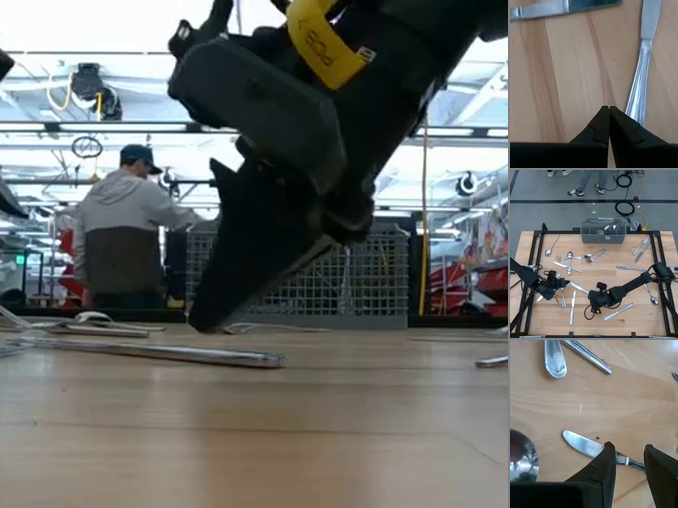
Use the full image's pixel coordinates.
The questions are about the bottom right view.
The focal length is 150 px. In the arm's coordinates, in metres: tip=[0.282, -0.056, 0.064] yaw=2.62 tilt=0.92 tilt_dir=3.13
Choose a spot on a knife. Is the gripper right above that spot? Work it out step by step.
Knife: at (586, 445)
Going straight down, the gripper lands at: (567, 446)
Gap right in the image ≈ 0.026 m
Gap up in the image ≈ 0.000 m
Image right, in the arm's axes = (cos(yaw), sin(yaw)) = (cos(2.62), sin(2.62)) = (-0.867, 0.498)
Image up, in the arm's axes = (-sin(yaw), cos(yaw)) = (-0.498, -0.867)
Move = gap right × image right + gap up × image up = 0.026 × (-0.867, 0.498) + 0.000 × (-0.498, -0.867) = (-0.023, 0.013) m
Goal = tip + move = (0.282, -0.056) + (-0.023, 0.013) = (0.259, -0.043) m
Length of the move = √((-0.023)² + 0.013²) = 0.026 m
Lined up (within 0.02 m)? 0.026 ≥ 0.02, so no
